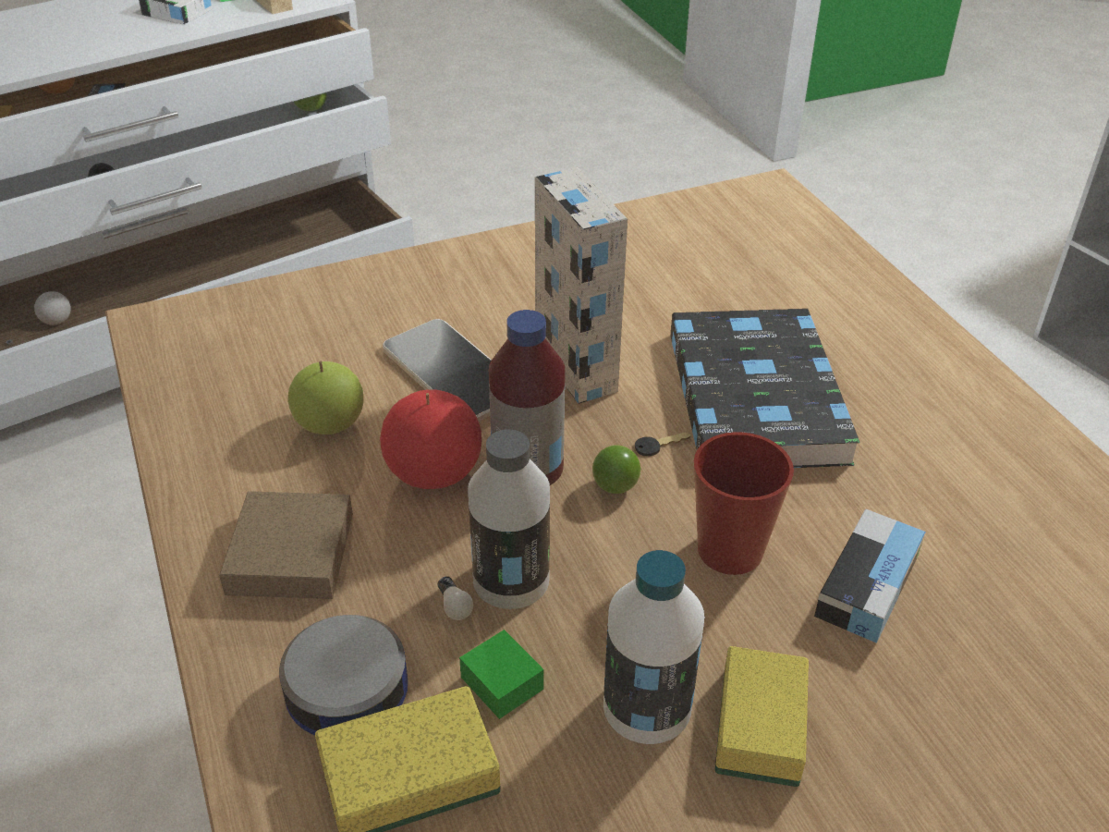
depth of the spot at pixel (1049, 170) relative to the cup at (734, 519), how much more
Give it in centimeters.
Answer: 182.3 cm
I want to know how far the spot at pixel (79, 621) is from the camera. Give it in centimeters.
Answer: 166.2 cm
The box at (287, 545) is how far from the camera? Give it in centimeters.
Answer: 88.5 cm
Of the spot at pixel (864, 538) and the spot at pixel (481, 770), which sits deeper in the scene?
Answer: The spot at pixel (864, 538)
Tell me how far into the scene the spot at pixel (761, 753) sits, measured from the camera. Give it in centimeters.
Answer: 74.5 cm
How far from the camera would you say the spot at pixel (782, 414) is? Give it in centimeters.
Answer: 100.0 cm
